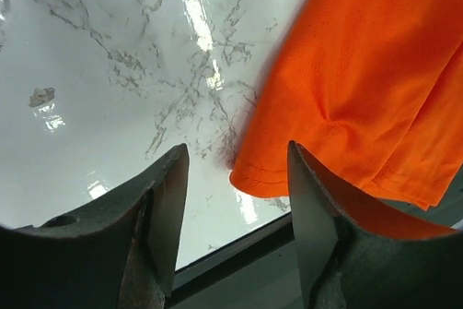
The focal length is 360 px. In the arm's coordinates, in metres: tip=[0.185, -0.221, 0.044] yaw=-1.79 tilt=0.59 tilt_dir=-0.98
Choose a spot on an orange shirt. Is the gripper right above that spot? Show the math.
Orange shirt: at (400, 51)
Going straight down, the gripper lands at: (205, 114)
Gap right in the image: about 0.115 m
Gap up in the image: about 0.021 m
Image right, in the arm's axes = (cos(yaw), sin(yaw)) = (cos(-1.79), sin(-1.79)) = (-0.217, -0.976)
Image up, in the arm's axes = (-sin(yaw), cos(yaw)) = (0.976, -0.217)
Move = gap right * image right + gap up * image up = 0.115 * (-0.217, -0.976) + 0.021 * (0.976, -0.217) = (-0.004, -0.117) m
New position = tip + move = (0.185, -0.221) + (-0.004, -0.117) = (0.181, -0.338) m
Distance to move = sqrt((-0.004)^2 + (-0.117)^2) = 0.117 m
Lined up (within 0.02 m)? 0.117 >= 0.02, so no
